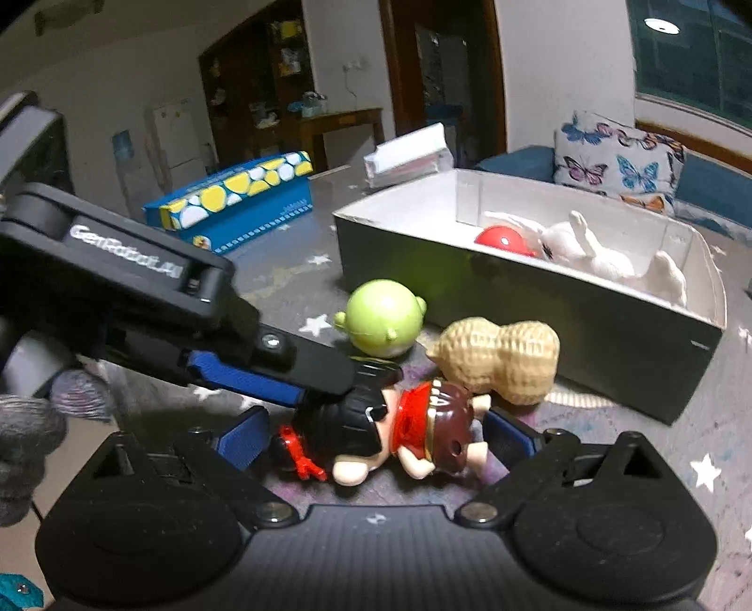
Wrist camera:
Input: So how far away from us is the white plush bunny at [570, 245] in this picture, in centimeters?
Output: I'd estimate 25.1 centimeters.
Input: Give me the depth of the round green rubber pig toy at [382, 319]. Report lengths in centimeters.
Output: 20.3 centimeters from the camera.
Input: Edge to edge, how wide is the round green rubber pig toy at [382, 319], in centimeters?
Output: Best guess: 4.7 centimeters.
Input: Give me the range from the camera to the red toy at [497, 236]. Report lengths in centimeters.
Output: Approximately 25.8 centimeters.
